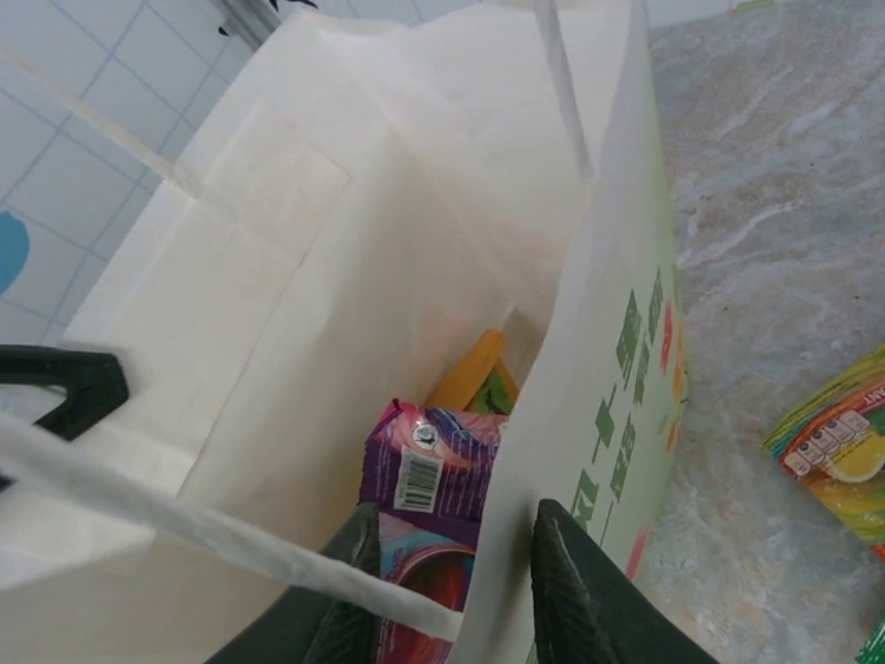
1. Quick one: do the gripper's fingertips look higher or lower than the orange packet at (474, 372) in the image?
lower
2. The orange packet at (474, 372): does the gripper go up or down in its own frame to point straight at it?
down
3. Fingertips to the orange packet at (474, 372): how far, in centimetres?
18.1 centimetres
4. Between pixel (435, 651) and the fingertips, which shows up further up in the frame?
the fingertips
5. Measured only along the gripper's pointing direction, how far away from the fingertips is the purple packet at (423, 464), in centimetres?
9.7 centimetres
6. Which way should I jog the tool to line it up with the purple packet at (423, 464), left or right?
left
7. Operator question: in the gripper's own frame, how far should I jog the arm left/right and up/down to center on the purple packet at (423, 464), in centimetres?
1.3 centimetres to the left and 6.6 centimetres down
